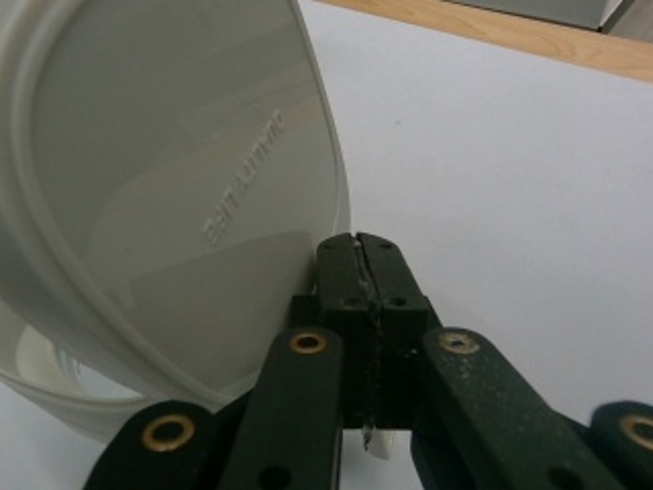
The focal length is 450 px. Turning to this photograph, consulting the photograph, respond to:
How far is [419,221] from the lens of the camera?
25.5 cm

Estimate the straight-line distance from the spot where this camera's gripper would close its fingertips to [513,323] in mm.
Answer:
130

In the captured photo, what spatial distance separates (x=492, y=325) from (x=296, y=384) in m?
0.169

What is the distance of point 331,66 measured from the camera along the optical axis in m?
0.375

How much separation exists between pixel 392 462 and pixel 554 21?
1747 millimetres

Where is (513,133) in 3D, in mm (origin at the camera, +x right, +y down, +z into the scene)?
(123, -74, 295)

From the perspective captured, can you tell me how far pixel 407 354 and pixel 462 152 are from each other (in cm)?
23.5

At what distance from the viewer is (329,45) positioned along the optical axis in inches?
15.73

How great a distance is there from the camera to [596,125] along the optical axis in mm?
292

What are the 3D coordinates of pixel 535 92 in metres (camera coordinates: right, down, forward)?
(0.151, -0.110, 0.322)

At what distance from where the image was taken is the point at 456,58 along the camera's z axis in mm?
364

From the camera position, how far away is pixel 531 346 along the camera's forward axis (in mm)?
201

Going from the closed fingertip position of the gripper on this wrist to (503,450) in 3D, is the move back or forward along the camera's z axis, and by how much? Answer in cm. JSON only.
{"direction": "back", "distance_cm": 6.0}

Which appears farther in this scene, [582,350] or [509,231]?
[509,231]

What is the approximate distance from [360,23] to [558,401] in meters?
0.369

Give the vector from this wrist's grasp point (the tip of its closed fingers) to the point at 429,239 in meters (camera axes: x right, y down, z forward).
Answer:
(0.051, -0.009, 0.133)

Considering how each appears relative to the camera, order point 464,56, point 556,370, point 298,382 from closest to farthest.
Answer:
point 298,382 < point 556,370 < point 464,56

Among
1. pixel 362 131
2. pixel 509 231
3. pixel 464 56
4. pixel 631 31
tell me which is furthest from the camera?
pixel 631 31

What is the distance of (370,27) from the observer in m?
0.415

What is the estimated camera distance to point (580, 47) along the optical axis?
15.34 inches

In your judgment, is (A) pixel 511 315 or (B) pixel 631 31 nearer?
(A) pixel 511 315

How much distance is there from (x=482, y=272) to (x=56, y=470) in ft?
0.714

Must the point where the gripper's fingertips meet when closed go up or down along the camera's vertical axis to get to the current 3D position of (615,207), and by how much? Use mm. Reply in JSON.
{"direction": "up", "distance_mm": 27}

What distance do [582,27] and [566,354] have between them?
1.661m

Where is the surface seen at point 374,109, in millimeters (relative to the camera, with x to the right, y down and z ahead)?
(35, -101, 329)

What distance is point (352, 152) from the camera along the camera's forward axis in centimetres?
30.0

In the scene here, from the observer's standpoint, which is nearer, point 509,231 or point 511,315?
point 511,315
